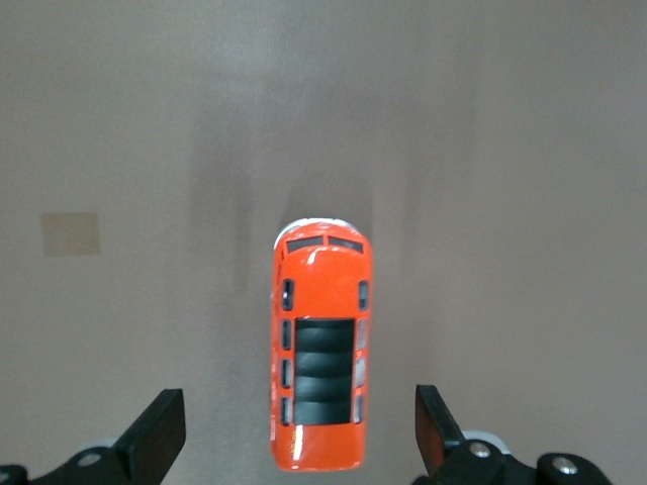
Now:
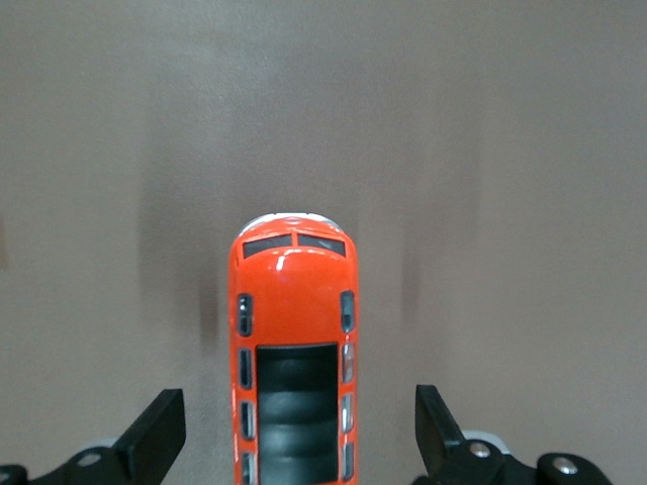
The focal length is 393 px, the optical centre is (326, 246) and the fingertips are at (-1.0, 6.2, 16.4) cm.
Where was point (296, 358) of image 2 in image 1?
[324, 328]
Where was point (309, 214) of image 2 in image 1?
[335, 220]
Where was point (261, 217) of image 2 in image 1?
[297, 221]
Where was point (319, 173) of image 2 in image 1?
[343, 187]
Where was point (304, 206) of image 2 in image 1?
[330, 212]
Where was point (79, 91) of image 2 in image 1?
[159, 118]
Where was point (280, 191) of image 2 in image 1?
[311, 200]
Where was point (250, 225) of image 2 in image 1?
[289, 227]
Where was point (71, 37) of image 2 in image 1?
[155, 77]
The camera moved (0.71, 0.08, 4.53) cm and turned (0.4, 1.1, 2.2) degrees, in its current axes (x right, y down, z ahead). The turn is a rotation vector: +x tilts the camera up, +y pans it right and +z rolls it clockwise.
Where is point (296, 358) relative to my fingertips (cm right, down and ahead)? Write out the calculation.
In image 1: (324, 328)
Lens distortion: small
With the camera's turn undone = (324, 328) rotated by (-0.4, -1.1, -2.2) degrees = (320, 331)
Disparity in y = 331 - 358 = -27 px
Pixels from centre = 331 - 246 = 85 px
Depth = (focal length · move down - pixels from centre · move ahead) / disparity = (393 · 0.08 - 85 · 4.53) / (-27) = (31.44 - 385.05) / (-27) = -353.61 / (-27) = 13.1 cm
Right of the camera = (x - centre x) · depth / focal length = (296 - 326) · 13.1 / 393 = -1.0 cm
Down from the camera = (y - centre y) · depth / focal length = (358 - 246) · 13.1 / 393 = 3.7 cm
From the fingertips = (right, down, depth) - fingertips = (-1.0, 3.7, 13.1) - (-1.0, 6.2, 16.4) = (0.0, -2.5, -3.3) cm
If I closed now, would that point be between the fingertips? no
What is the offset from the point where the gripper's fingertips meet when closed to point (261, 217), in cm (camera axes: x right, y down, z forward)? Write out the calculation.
In image 1: (297, 221)
Lens distortion: small
With the camera's turn undone = (297, 221) rotated by (-0.4, -1.1, -2.2) degrees = (289, 225)
Disparity in x = 289 - 261 = 28 px
Pixels from centre = 289 - 326 = -37 px
Depth = (focal length · move right - pixels from centre · move ahead) / disparity = (393 · 0.71 - (-37) · 4.53) / 28 = (279.03 - (-167.61)) / 28 = 446.64 / 28 = 16.0 cm
Right of the camera = (x - centre x) · depth / focal length = (261 - 326) · 16.0 / 393 = -2.6 cm
Down from the camera = (y - centre y) · depth / focal length = (217 - 246) · 16.0 / 393 = -1.2 cm
From the fingertips = (right, down, depth) - fingertips = (-2.6, -1.2, 16.0) - (-1.0, 6.2, 16.4) = (-1.6, -7.4, -0.4) cm
If I closed now, would that point be between the fingertips? no
